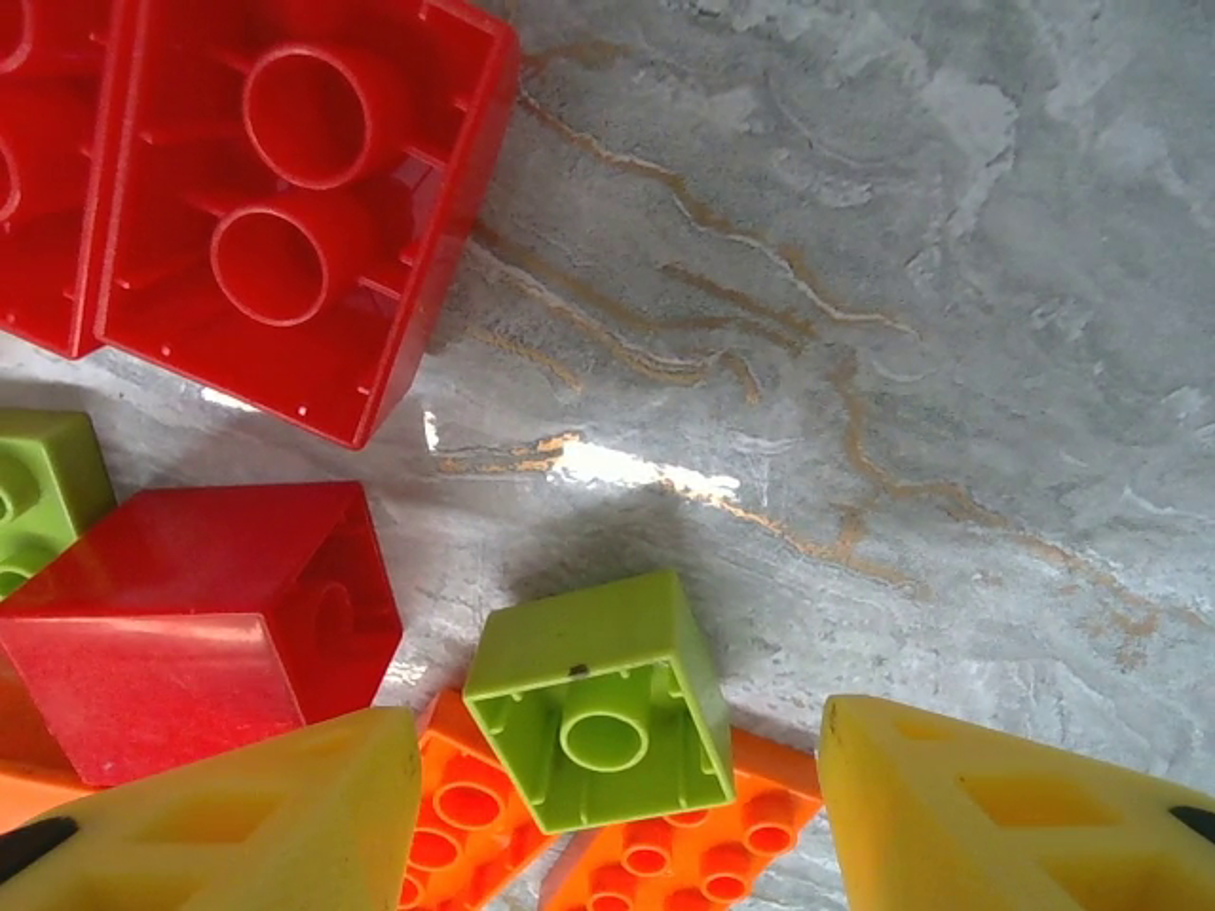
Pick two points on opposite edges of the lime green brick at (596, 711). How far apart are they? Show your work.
Actual size ≈ 3.6 cm
Endpoints: (569, 595), (623, 820)
Size in pixels = √((623 − 569)² + (820 − 595)²) = 231 px
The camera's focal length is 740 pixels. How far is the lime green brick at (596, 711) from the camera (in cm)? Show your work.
Depth = focal length × actual size / size in pixels = 740 × 3.6 / 231 = 11.5 cm
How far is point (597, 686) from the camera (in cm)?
10.7
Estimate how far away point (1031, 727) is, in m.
0.130
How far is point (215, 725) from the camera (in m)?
0.098
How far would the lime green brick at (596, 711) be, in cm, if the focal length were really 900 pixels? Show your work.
Depth = focal length × actual size / size in pixels = 900 × 3.6 / 231 = 14.0 cm
